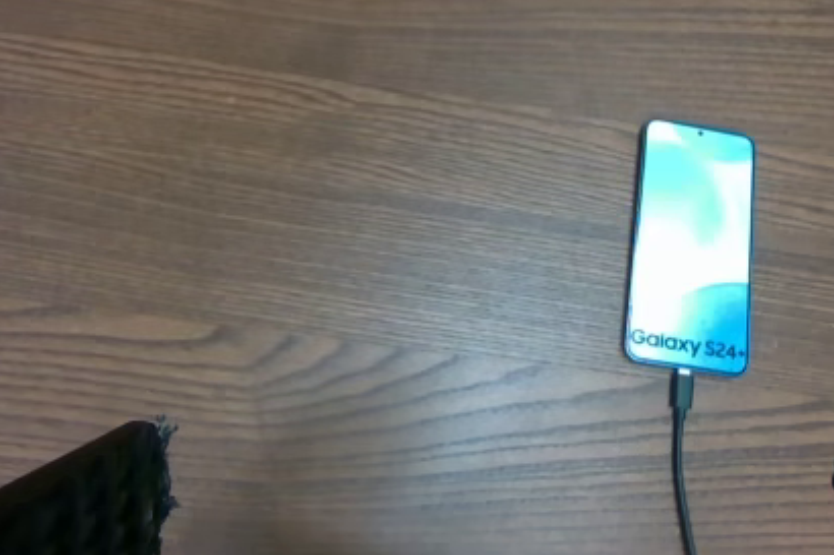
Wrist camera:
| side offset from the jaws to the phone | 128 mm right. |
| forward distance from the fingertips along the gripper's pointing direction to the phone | 296 mm. |
